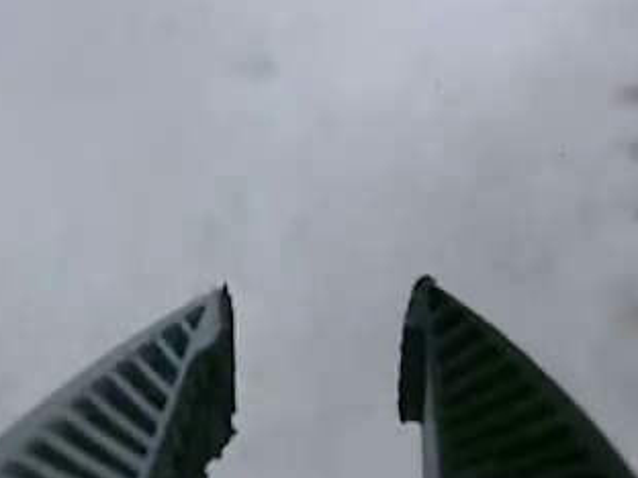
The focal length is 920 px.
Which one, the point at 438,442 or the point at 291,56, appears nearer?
the point at 438,442

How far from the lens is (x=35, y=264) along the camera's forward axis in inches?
8.36

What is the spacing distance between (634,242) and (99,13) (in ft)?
0.484

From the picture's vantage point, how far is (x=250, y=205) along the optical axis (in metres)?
0.200

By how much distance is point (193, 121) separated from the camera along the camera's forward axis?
0.706 ft

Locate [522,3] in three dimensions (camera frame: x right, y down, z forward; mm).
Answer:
(44, -51, 199)

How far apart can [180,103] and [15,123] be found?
4.7 cm

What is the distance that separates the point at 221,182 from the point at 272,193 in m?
0.013

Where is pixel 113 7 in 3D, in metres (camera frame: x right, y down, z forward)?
(-0.055, -0.062, 0.239)

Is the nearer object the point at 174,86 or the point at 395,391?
the point at 395,391

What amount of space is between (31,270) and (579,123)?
0.125 m

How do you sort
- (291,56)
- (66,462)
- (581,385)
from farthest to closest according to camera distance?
(291,56) > (581,385) > (66,462)

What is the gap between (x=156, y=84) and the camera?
0.223 meters

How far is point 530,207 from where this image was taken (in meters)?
0.180

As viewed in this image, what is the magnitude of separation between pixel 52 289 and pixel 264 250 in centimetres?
5.1

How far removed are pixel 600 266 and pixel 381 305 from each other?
0.135ft

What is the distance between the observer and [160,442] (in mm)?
101

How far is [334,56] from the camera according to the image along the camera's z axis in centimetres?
21.0

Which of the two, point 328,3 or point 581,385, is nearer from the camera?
point 581,385

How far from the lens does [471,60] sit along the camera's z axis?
7.77 inches

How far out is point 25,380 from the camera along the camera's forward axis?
201 millimetres

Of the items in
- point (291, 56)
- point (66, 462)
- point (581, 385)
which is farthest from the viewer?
point (291, 56)

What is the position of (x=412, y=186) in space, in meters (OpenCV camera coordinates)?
(0.019, -0.011, 0.190)
